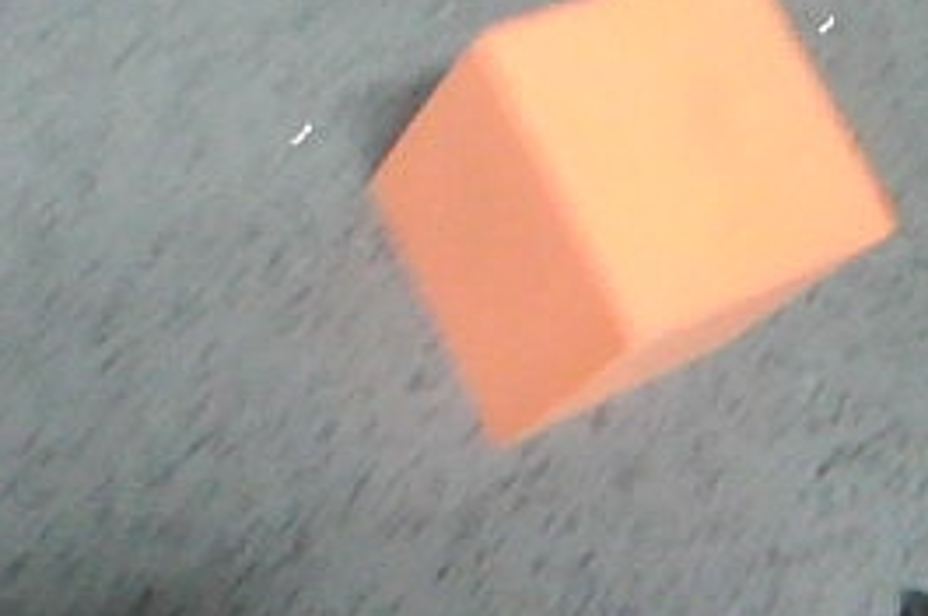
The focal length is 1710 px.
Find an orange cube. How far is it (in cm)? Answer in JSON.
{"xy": [632, 166], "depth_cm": 29.0}
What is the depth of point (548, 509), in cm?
33.1
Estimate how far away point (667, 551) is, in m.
0.34
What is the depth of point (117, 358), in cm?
31.2
